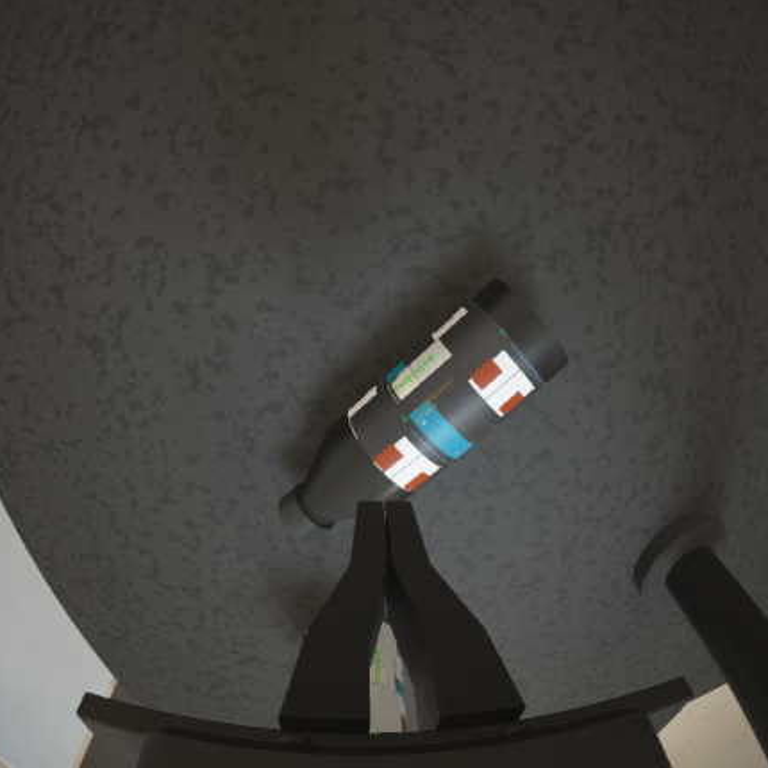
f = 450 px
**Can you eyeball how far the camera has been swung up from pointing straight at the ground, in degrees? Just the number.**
20

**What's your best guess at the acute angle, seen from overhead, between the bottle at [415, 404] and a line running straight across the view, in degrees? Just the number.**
43

